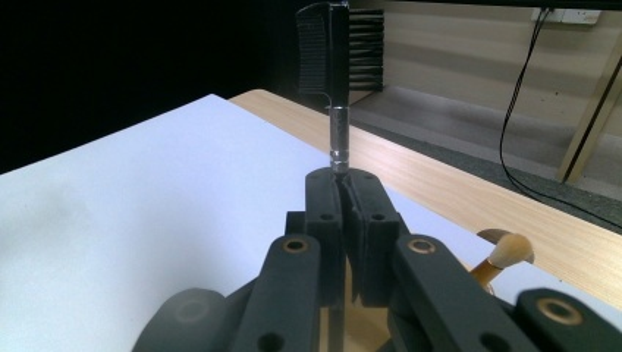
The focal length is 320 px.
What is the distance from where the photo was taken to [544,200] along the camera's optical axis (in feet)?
4.027

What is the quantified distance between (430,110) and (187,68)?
4.375 feet

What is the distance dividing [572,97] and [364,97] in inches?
44.52

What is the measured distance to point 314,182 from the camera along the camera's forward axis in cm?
10.1

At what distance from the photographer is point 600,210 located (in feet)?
3.810

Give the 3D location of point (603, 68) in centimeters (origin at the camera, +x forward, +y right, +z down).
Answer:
(100.5, 92.9, -33.9)

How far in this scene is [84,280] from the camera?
290mm

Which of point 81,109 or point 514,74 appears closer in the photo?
point 81,109

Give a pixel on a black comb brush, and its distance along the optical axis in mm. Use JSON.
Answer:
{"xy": [329, 50], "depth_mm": 95}

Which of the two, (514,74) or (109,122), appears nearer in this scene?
(109,122)

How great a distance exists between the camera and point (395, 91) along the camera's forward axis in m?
2.061

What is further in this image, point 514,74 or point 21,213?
point 514,74

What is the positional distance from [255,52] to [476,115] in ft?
4.029

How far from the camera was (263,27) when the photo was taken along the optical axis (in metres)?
1.174

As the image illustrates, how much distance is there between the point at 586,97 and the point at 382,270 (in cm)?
138.5

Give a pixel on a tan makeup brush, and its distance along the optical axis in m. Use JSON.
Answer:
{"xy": [506, 254], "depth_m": 0.112}

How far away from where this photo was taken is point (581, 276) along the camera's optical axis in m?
0.258

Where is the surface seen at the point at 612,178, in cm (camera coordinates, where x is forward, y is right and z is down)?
(118.2, 112.7, 1.2)

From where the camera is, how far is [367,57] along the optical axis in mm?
99
